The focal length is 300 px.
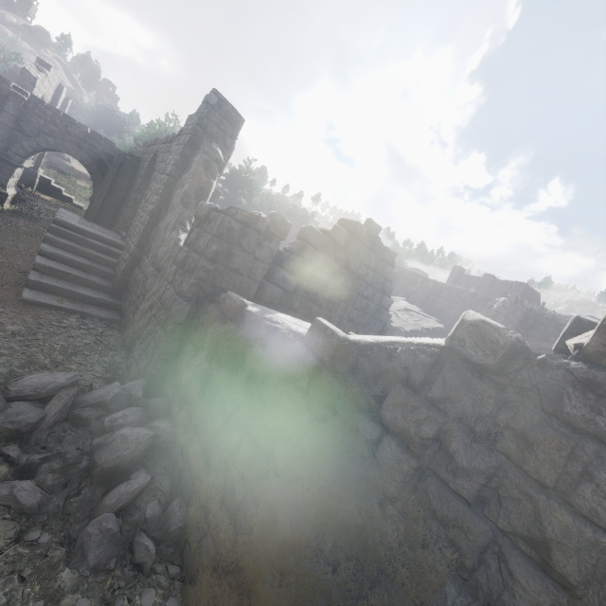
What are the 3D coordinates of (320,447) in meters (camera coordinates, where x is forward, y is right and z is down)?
(3.08, 0.18, 1.47)

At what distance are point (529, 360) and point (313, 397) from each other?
6.62ft

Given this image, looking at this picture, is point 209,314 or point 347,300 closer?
point 209,314

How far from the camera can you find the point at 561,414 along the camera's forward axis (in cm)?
196

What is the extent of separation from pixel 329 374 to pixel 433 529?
1555 millimetres

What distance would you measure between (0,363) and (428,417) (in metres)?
7.21

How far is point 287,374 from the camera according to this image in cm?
378

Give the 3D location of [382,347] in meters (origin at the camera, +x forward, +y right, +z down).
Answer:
(2.98, 0.78, 0.44)

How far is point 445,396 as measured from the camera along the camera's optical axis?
8.05ft

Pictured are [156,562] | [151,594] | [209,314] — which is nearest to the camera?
[151,594]

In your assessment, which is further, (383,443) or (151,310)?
(151,310)

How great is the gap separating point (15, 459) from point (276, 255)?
5619 millimetres

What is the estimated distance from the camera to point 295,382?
3598 millimetres

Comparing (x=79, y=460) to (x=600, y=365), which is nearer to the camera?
(x=600, y=365)

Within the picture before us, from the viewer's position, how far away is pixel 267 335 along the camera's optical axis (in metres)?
4.27

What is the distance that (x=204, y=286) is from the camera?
571cm

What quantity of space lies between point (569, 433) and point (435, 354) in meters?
0.97

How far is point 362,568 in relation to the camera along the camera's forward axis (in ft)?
8.01

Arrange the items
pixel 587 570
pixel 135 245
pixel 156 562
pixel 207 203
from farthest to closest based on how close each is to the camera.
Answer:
pixel 135 245
pixel 207 203
pixel 156 562
pixel 587 570

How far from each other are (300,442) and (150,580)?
2540 millimetres

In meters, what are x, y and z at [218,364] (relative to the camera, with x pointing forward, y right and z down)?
(4.86, -1.36, 0.98)

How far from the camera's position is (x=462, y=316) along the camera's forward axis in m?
2.53

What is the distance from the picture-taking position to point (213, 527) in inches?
142
